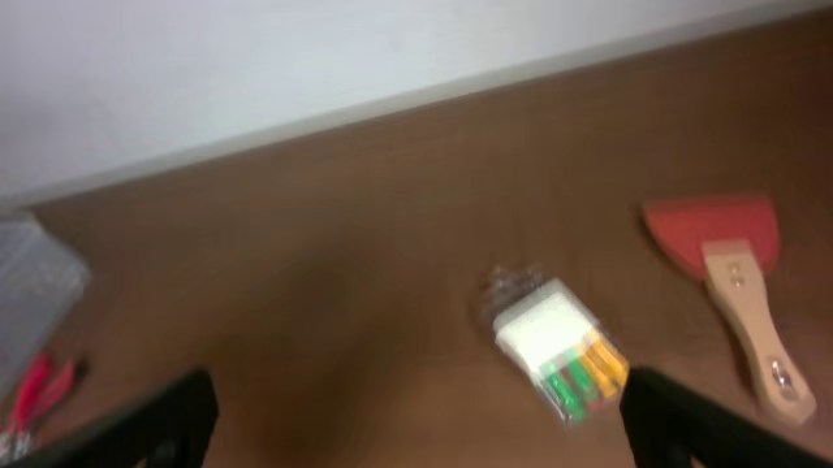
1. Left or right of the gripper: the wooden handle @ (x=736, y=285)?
Right.
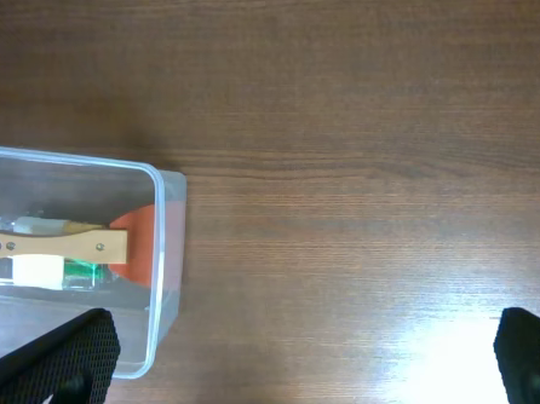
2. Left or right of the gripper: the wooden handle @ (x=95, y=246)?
Left.
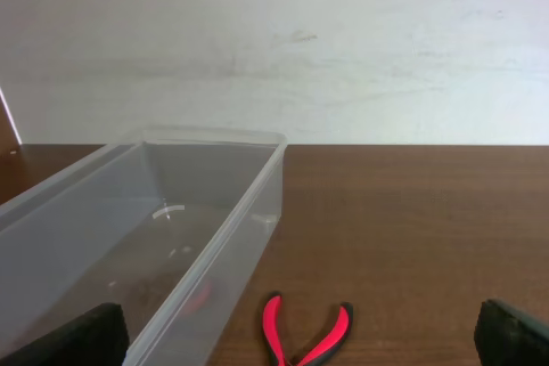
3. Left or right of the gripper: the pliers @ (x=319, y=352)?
Right.
